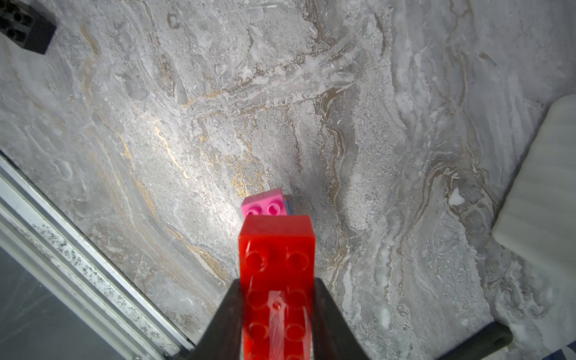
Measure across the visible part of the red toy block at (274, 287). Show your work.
Physical size ≈ 2.9 cm
Opposite edges: (241, 287), (313, 287)
Size in the image = 313 − 241 = 72 px
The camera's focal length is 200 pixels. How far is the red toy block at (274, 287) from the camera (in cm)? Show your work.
Depth = focal length × physical size ÷ size in the image = 200 × 2.9 ÷ 72 = 8.1 cm
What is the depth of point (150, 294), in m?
0.270
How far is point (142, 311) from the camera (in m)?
0.275
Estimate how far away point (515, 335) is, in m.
0.298
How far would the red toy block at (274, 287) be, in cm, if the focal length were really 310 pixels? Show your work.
Depth = focal length × physical size ÷ size in the image = 310 × 2.9 ÷ 72 = 12.5 cm
